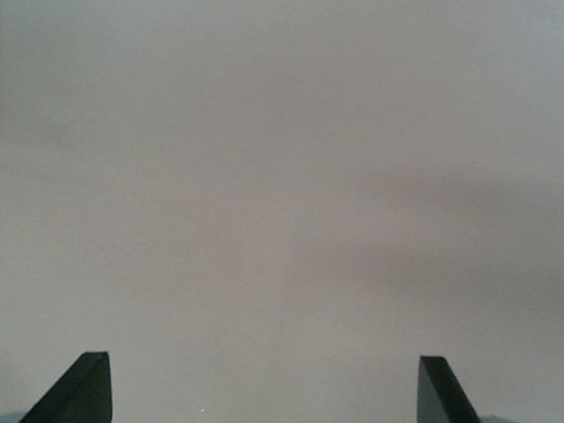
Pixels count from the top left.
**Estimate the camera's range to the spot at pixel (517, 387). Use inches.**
roughly 24.2 inches

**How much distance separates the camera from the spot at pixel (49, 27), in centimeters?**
roughly 50.7 centimeters

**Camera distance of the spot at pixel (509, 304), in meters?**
roughly 0.580 meters

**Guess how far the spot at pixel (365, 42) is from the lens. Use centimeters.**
roughly 49.5 centimeters

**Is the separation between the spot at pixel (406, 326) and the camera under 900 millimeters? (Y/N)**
Y

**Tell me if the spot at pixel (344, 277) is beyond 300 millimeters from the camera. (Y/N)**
Y

